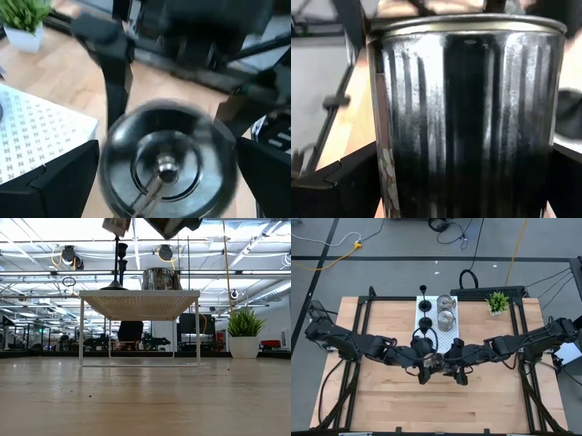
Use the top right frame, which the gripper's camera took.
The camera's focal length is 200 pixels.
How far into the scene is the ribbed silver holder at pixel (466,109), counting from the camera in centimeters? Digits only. 6.2
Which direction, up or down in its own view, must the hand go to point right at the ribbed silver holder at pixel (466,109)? up
